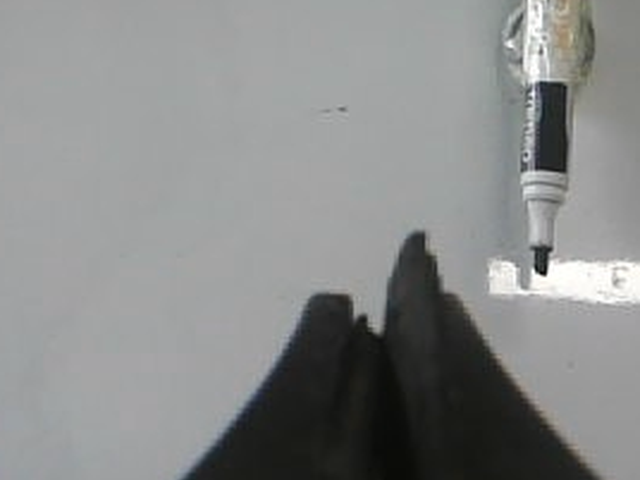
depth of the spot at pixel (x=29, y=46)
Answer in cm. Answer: 39.0
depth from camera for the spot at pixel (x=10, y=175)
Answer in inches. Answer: 15.2
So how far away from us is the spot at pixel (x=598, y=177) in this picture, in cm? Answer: 37.3
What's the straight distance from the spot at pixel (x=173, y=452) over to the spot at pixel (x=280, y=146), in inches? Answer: 3.9
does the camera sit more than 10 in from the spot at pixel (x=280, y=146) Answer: Yes
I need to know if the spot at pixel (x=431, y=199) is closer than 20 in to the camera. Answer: Yes
